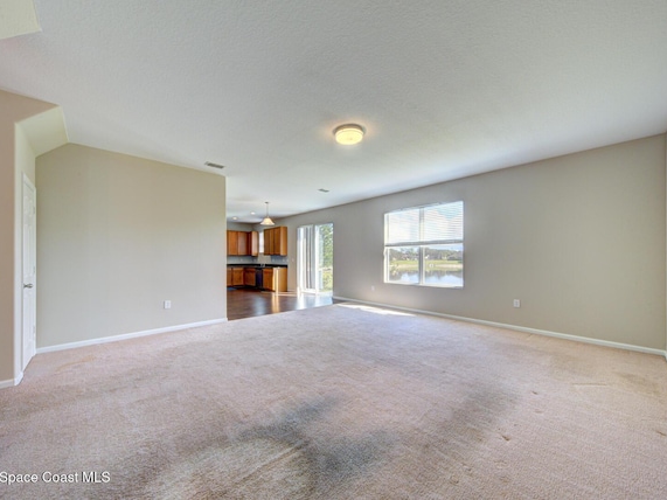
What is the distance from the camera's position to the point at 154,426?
6.29ft

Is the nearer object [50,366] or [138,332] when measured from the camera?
[50,366]

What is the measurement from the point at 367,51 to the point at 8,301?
11.7ft

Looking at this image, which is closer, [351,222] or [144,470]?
[144,470]

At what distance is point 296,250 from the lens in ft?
30.5

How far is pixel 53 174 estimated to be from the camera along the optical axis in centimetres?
341

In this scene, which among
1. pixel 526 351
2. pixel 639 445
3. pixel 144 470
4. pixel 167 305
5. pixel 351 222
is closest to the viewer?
pixel 144 470

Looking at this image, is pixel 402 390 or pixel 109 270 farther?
pixel 109 270

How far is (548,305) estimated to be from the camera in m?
4.22

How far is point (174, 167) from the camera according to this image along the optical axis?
4.37 m

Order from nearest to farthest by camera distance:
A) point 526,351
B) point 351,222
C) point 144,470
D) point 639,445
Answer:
point 144,470 → point 639,445 → point 526,351 → point 351,222

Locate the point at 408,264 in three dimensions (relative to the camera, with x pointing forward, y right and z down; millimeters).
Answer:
(6064, 1526, 301)

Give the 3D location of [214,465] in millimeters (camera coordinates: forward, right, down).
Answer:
(1574, -653, 1177)

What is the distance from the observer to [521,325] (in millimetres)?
4459

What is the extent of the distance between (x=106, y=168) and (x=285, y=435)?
4.00 m

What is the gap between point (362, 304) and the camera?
22.2ft

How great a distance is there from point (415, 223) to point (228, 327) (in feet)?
13.1

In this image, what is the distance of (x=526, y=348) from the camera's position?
361 cm

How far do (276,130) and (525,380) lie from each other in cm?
345

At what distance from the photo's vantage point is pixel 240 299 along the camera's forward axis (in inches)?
301

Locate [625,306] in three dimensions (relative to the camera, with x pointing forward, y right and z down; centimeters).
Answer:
(364, 352, 68)

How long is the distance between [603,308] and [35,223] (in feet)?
22.7

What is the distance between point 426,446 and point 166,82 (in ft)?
10.4
